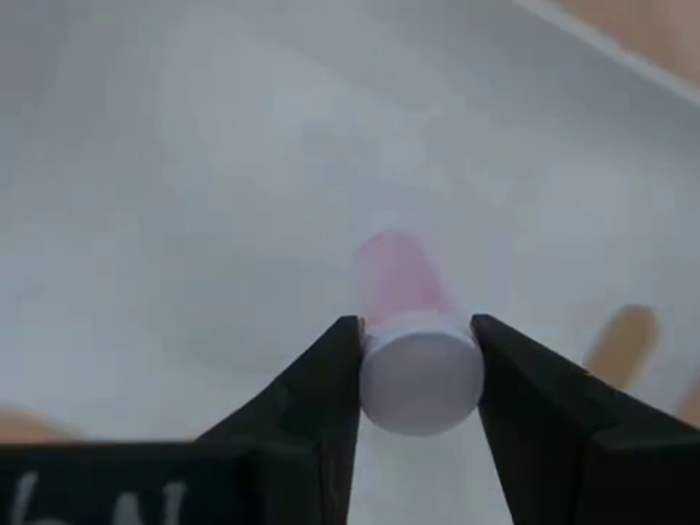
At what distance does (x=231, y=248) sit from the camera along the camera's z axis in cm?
17.1

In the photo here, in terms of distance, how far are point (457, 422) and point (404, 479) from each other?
106mm

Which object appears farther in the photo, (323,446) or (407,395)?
(407,395)

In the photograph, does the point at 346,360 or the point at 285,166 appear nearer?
the point at 346,360

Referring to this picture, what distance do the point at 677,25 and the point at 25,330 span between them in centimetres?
26.0

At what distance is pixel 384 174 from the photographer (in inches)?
6.56

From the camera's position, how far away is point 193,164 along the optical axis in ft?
0.543

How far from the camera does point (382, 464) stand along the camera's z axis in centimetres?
18.7

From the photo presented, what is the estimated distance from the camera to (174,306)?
17.5cm

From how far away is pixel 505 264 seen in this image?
17.3 centimetres

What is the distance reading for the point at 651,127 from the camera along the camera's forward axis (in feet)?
0.548

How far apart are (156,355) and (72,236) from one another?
5.1 cm

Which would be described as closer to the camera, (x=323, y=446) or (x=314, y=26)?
(x=323, y=446)

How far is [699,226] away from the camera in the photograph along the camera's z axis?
0.175 meters

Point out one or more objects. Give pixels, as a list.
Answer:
- small pink medicine bottle (394, 274)

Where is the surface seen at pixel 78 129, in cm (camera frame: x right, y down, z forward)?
(-9.2, -4.5, 16.2)

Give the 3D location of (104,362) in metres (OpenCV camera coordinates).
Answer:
(-0.092, 0.038, 0.181)

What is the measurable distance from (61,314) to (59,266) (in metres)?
0.018
